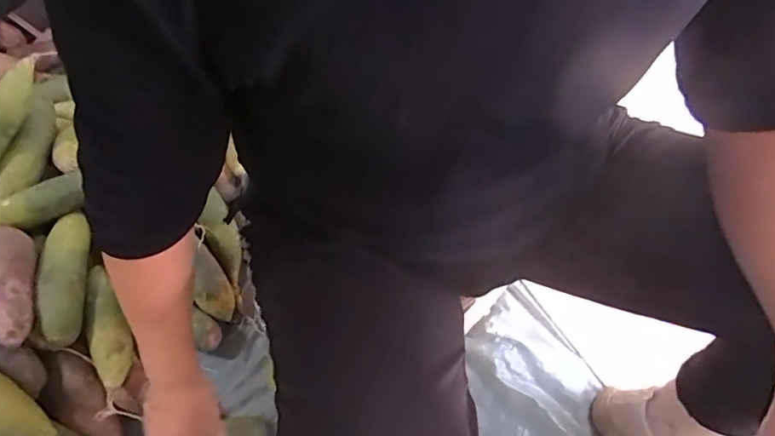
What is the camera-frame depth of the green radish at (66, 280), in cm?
66.7
